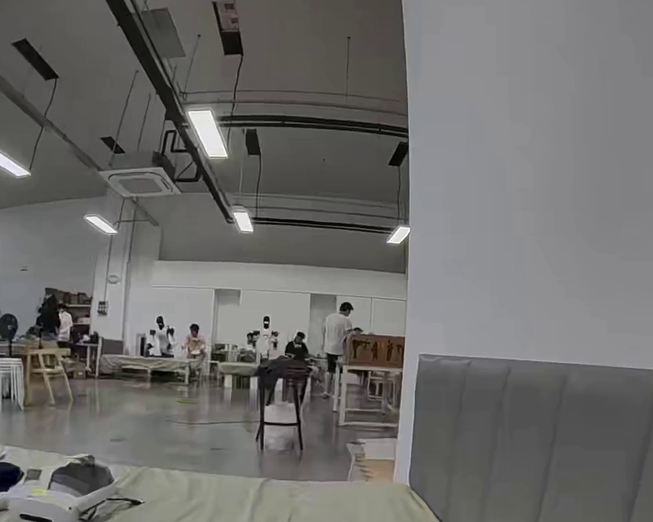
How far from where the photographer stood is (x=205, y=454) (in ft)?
8.921

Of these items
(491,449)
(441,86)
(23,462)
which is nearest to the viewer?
(491,449)

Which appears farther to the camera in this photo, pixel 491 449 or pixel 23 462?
pixel 23 462

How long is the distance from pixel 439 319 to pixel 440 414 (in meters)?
0.373

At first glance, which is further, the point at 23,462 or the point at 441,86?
the point at 441,86

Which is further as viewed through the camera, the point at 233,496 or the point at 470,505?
the point at 233,496

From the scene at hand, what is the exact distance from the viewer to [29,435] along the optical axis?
97.99 inches

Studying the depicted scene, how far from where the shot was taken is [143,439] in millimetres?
2936

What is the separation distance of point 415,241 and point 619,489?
4.332 ft

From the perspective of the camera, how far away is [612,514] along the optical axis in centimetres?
29.0

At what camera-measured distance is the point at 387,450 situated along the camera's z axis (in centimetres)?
309.9

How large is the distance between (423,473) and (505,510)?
42.6 cm

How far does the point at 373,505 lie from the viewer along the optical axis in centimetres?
81.5

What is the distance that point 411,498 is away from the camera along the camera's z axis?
873 mm

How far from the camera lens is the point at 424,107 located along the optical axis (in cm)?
157.2

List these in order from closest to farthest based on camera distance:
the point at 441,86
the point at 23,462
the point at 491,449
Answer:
the point at 491,449 → the point at 23,462 → the point at 441,86

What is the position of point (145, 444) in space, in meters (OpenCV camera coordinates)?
(-1.535, 1.466, 2.800)

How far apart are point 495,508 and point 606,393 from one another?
1.005ft

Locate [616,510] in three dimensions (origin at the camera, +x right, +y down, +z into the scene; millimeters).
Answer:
(323, 239, 287)

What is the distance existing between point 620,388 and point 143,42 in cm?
443.2

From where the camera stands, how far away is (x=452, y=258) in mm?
1121

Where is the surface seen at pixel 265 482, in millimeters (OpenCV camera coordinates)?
(-166, 597, 943)

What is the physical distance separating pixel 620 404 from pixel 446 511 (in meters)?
0.535
